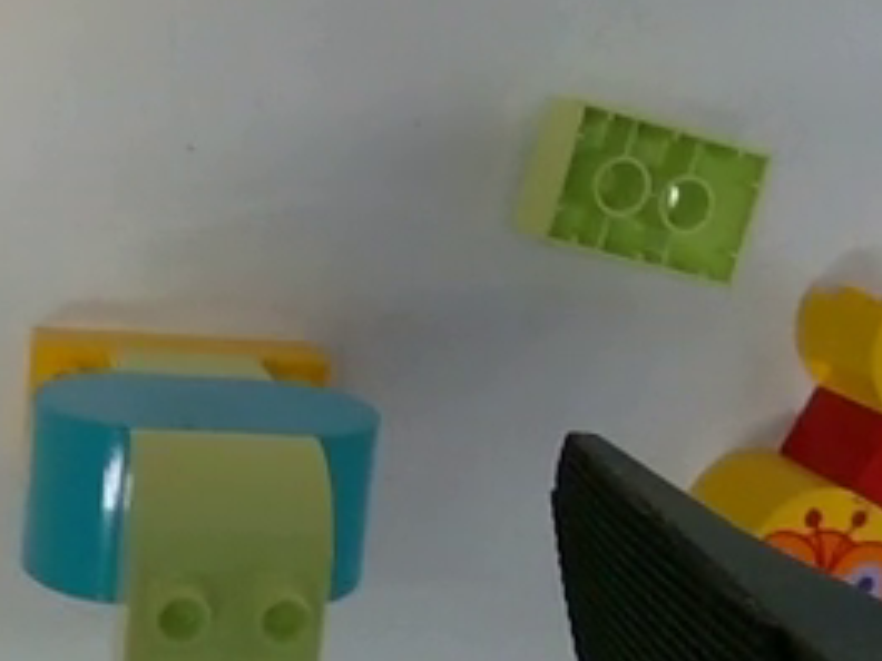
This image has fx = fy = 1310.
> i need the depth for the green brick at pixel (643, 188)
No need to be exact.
It's roughly 28 cm from the lens.
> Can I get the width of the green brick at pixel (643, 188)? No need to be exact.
Roughly 3 cm.
